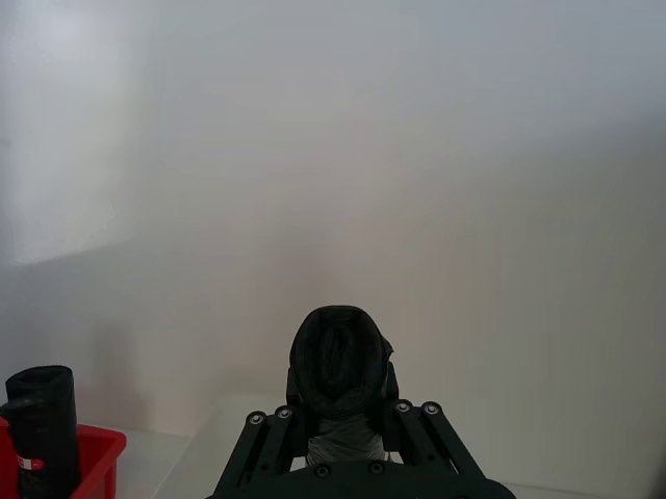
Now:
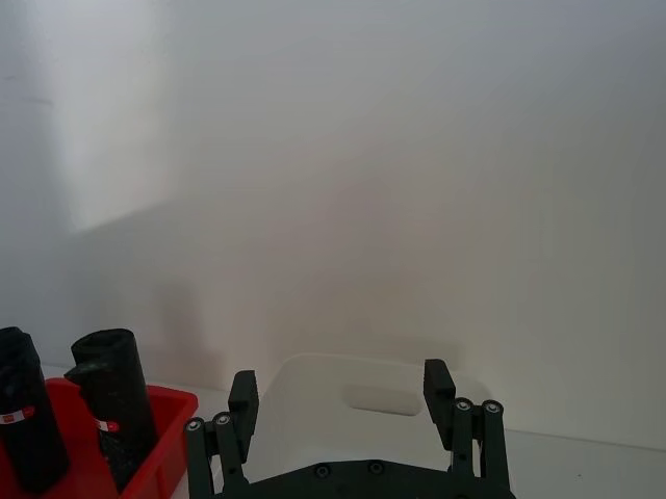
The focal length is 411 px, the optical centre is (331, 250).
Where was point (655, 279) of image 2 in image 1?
[532, 340]
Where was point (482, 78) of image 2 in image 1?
[402, 169]
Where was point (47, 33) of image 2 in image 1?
[18, 84]
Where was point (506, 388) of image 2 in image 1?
hidden
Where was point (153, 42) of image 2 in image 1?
[122, 104]
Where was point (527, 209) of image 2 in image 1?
[434, 277]
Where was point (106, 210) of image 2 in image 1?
[52, 249]
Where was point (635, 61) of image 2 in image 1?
[513, 170]
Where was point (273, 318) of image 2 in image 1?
[208, 362]
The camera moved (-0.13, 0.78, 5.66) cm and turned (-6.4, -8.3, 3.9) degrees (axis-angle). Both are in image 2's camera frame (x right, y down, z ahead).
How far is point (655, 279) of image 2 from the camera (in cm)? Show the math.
In image 1: (532, 340)
Lens distortion: small
With the camera's turn undone = (532, 340) rotated by (6.4, 8.3, -3.9) degrees = (612, 282)
Shift in x = 612 - 655 = -43 px
Pixels from centre = 612 - 331 = 281 px
Depth = (focal length * move right - pixels from centre * move ahead) / shift = (411 * (-0.13) - 281 * 5.66) / (-43) = (-53.43 - 1590.46) / (-43) = -1643.89 / (-43) = 38.2 cm
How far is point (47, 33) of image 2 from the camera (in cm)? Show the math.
In image 1: (18, 84)
Lens distortion: small
With the camera's turn undone = (18, 84) rotated by (6.4, 8.3, -3.9) degrees = (80, 66)
Shift in x = 80 - 47 = 33 px
Pixels from centre = 80 - 331 = -251 px
Depth = (focal length * move right - pixels from centre * move ahead) / shift = (411 * (-0.13) - (-251) * 5.66) / 33 = (-53.43 - (-1420.66)) / 33 = 1367.23 / 33 = 41.4 cm
